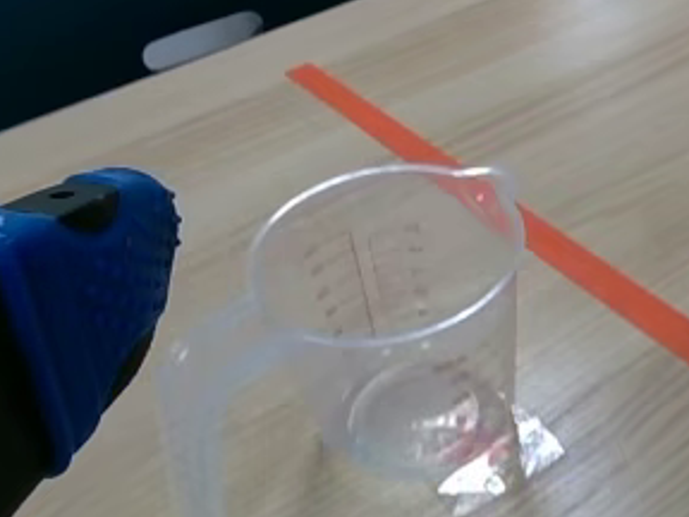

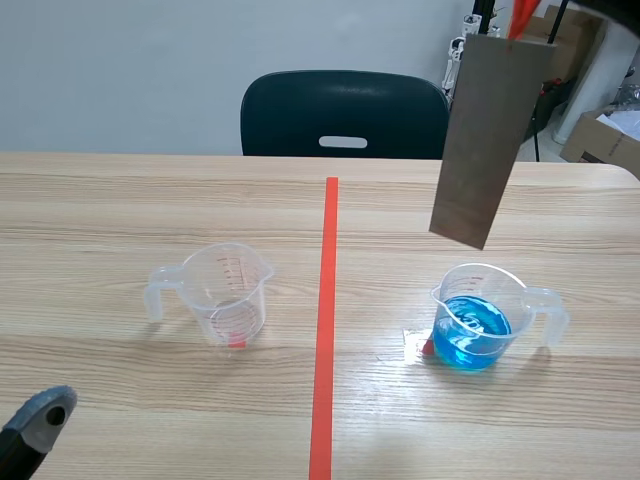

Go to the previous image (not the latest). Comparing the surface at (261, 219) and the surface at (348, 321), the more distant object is the surface at (261, 219).
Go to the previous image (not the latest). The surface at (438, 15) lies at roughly 0.653 metres from the camera.
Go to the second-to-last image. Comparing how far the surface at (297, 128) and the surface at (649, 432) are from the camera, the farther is the surface at (297, 128).
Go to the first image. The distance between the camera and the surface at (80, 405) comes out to 0.102 metres.
